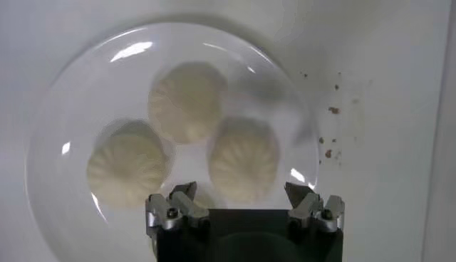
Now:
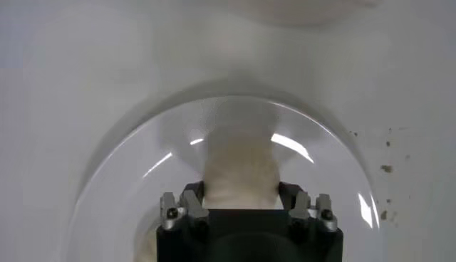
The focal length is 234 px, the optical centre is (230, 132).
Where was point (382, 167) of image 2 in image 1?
[329, 109]
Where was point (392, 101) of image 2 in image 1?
[342, 46]
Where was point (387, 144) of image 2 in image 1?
[336, 87]
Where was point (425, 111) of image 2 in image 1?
[374, 58]
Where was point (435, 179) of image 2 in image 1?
[381, 124]
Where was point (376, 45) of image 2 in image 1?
out of view
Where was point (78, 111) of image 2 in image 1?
[45, 34]
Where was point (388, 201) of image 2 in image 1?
[334, 140]
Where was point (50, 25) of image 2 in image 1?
out of view
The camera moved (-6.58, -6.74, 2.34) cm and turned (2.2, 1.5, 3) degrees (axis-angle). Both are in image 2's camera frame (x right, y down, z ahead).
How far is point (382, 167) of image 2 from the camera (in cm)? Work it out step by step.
Match in image 1: (329, 109)
Lens distortion: small
Without the rotation = (329, 109) rotated by (-2.2, -1.5, -3) degrees = (320, 113)
Disparity in x = 320 - 382 = -62 px
Pixels from centre = 320 - 230 = 90 px
Depth = (focal length * move right - pixels from centre * move ahead) / disparity = (234 * (-6.58) - 90 * 2.34) / (-62) = (-1539.72 - 210.6) / (-62) = -1750.32 / (-62) = 28.2 cm
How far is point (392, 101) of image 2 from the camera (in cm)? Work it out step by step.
Match in image 1: (342, 46)
Lens distortion: small
Without the rotation = (342, 46) rotated by (-2.2, -1.5, -3) degrees = (329, 52)
Disparity in x = 329 - 392 = -63 px
Pixels from centre = 329 - 230 = 99 px
Depth = (focal length * move right - pixels from centre * move ahead) / disparity = (234 * (-6.58) - 99 * 2.34) / (-63) = (-1539.72 - 231.66) / (-63) = -1771.38 / (-63) = 28.1 cm
